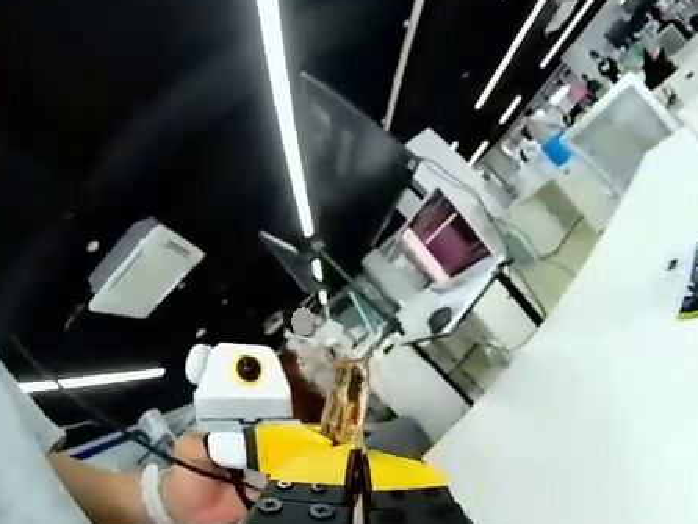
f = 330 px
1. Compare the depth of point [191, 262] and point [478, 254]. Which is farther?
point [191, 262]
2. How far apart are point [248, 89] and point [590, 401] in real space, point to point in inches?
104.3 in
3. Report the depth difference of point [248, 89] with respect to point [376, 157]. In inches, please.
57.2 in
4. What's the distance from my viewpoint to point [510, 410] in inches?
16.6 in
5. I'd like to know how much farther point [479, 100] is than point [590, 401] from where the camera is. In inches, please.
187.5 in
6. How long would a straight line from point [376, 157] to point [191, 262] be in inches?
99.6 in
